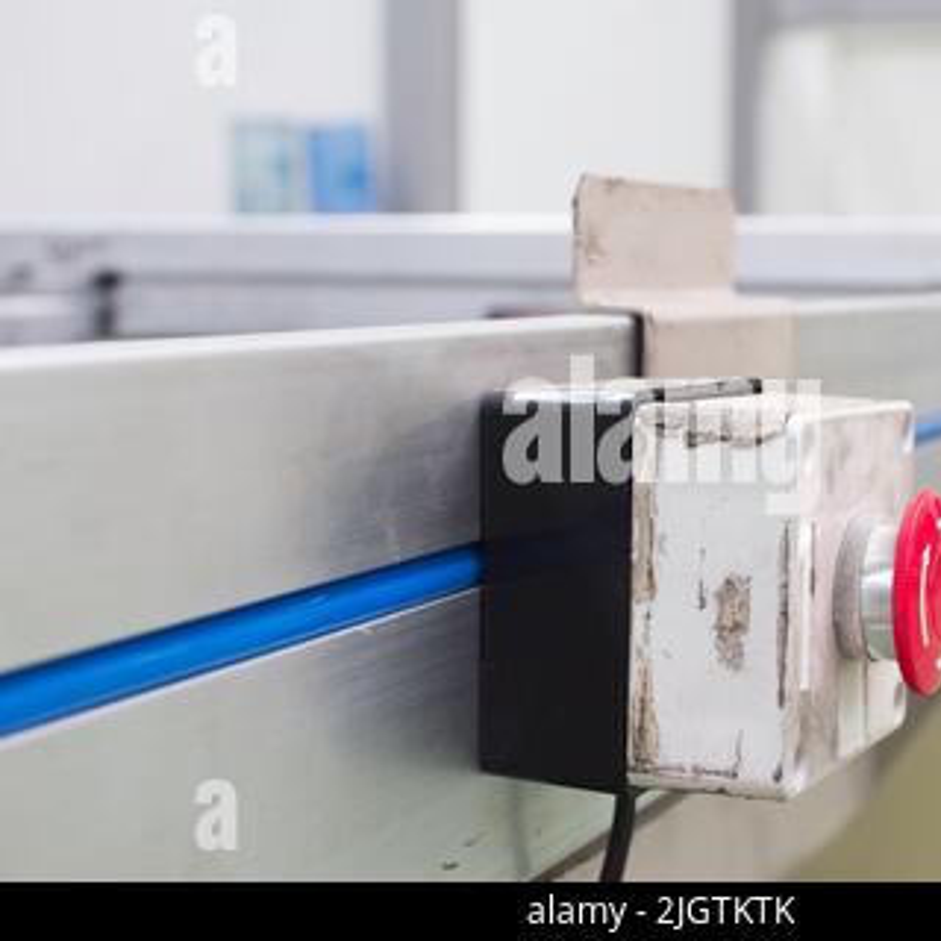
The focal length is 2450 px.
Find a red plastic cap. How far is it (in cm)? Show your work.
Position in the image: (927, 592)
Endpoints: (924, 695), (927, 492)
Span in pixels = √((927 − 924)² + (695 − 492)²) = 203 px
Physical span ≈ 4.1 cm
Depth = focal length × physical span ÷ span in pixels = 2450 × 4.1 ÷ 203 = 49.5 cm
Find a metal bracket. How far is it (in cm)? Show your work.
Position in the image: (677, 280)
Endpoints: (580, 183), (780, 377)
Span in pixels = √((780 − 580)² + (377 − 183)²) = 279 px
Physical span ≈ 6.6 cm
Depth = focal length × physical span ÷ span in pixels = 2450 × 6.6 ÷ 279 = 58.0 cm
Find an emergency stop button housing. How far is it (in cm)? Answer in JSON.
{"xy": [704, 586], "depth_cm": 46.8}
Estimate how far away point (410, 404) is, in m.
0.467
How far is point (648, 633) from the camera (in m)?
0.474
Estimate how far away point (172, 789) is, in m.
0.422
